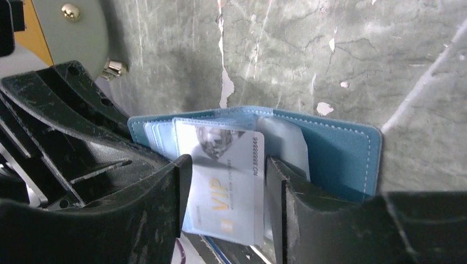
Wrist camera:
1. To slide the card holder at pixel x=342, y=142 away from the centre of the photo, which side of it should you push on, left or right?
left
2. Suppose the picture is rotated 270 degrees clockwise. Is the card holder at pixel x=342, y=142 then in the top or bottom half?
top
